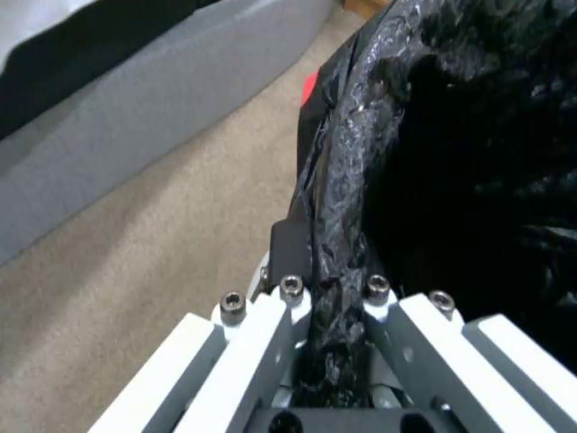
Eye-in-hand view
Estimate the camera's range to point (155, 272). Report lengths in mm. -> 490
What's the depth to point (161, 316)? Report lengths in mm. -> 459
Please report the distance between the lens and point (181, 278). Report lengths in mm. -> 494
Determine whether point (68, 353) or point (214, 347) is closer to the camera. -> point (214, 347)
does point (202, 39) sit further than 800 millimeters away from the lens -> no
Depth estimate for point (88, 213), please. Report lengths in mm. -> 517
